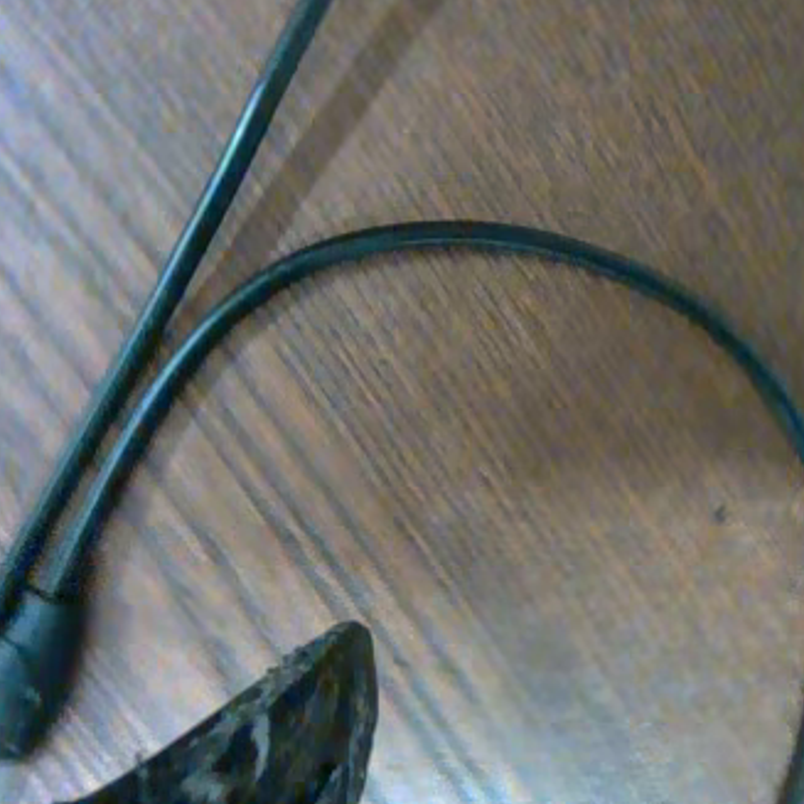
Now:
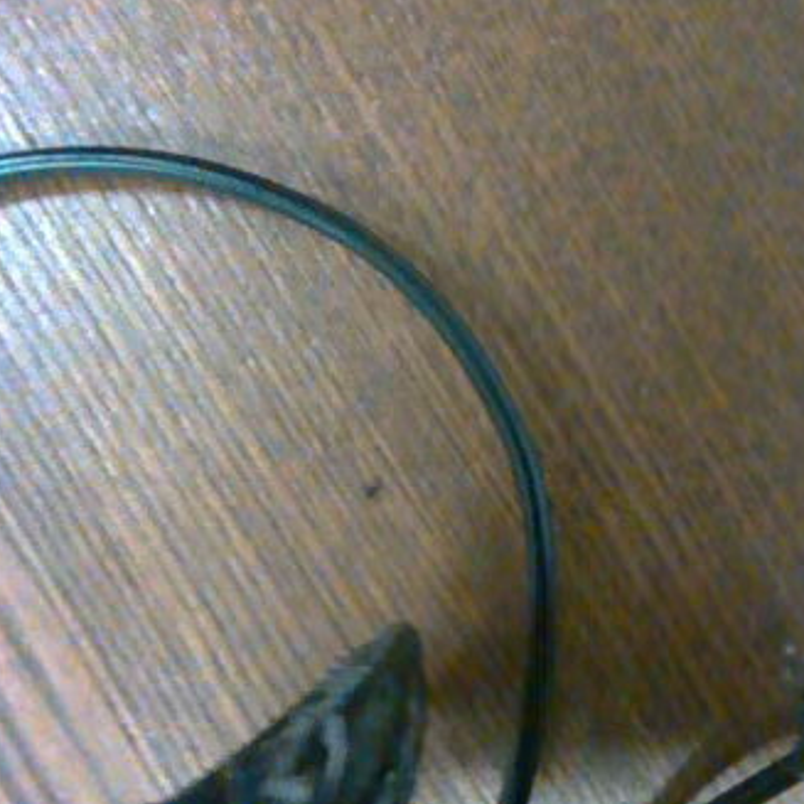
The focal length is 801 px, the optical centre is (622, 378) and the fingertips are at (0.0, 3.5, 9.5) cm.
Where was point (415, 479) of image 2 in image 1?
[754, 505]
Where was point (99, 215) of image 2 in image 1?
[485, 280]
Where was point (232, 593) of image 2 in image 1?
[610, 602]
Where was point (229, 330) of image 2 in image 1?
[601, 384]
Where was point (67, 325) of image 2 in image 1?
[463, 381]
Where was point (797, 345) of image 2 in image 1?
out of view
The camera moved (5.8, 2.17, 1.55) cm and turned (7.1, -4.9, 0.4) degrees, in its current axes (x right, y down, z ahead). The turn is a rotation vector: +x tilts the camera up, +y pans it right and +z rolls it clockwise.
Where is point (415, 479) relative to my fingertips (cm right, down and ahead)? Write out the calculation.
In image 1: (754, 505)
Lens distortion: small
Corrected for the turn = (754, 505) rotated by (-7.1, 4.9, -0.4) degrees = (832, 612)
Disparity in x = 832 - 415 = 417 px
Pixels from centre = 832 - 622 = 210 px
Depth = (focal length · move right - pixels from centre · move ahead) / disparity = (801 · 5.8 - 210 · 1.55) / 417 = (4645.8 - 325.5) / 417 = 4320.3 / 417 = 10.4 cm
Right of the camera = (x - centre x) · depth / focal length = (415 - 622) · 10.4 / 801 = -2.7 cm
Down from the camera = (y - centre y) · depth / focal length = (479 - 378) · 10.4 / 801 = 1.3 cm
From the fingertips = (right, down, depth) - fingertips = (-2.7, 1.3, 10.4) - (0.0, 3.5, 9.5) = (-2.7, -2.2, 0.9) cm
Between the fingers? no
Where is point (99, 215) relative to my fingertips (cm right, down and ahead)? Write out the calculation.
In image 1: (485, 280)
Lens distortion: small
Corrected for the turn = (485, 280) rotated by (-7.1, 4.9, -0.4) degrees = (555, 381)
Disparity in x = 555 - 99 = 456 px
Pixels from centre = 555 - 622 = -67 px
Depth = (focal length · move right - pixels from centre · move ahead) / disparity = (801 · 5.8 - (-67) · 1.55) / 456 = (4645.8 - (-103.85)) / 456 = 4749.65 / 456 = 10.4 cm
Right of the camera = (x - centre x) · depth / focal length = (99 - 622) · 10.4 / 801 = -6.8 cm
Down from the camera = (y - centre y) · depth / focal length = (215 - 378) · 10.4 / 801 = -2.1 cm
From the fingertips = (right, down, depth) - fingertips = (-6.8, -2.1, 10.4) - (0.0, 3.5, 9.5) = (-6.8, -5.6, 0.9) cm
Between the fingers? no
